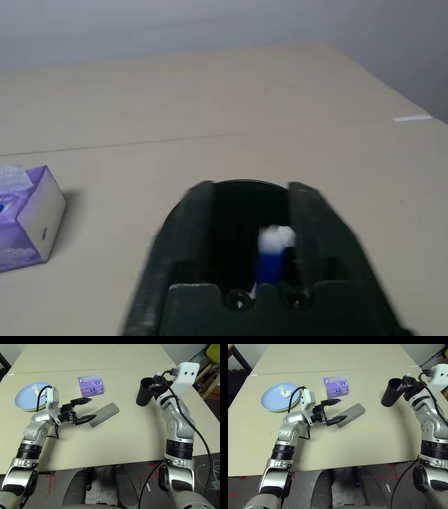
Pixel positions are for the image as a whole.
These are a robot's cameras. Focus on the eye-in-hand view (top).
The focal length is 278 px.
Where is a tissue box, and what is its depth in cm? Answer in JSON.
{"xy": [24, 214], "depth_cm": 26.0}
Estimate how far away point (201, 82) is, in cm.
67.9
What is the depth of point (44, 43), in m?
1.182
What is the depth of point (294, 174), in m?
0.359
